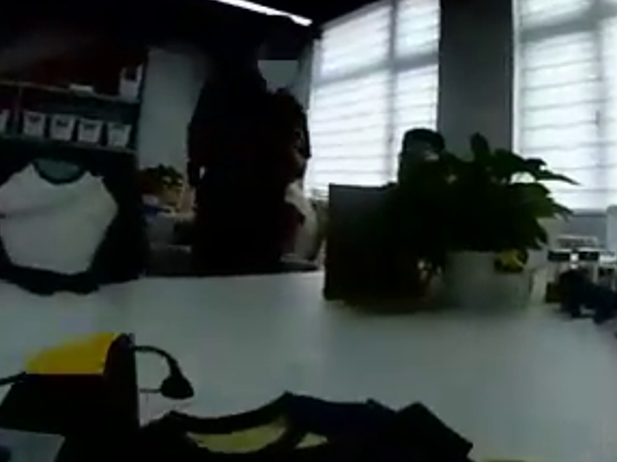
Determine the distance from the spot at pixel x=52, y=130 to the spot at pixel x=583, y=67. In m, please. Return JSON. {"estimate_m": 4.75}
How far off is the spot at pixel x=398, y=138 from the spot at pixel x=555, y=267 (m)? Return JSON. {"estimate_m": 2.66}
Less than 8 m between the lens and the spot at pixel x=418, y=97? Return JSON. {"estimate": true}
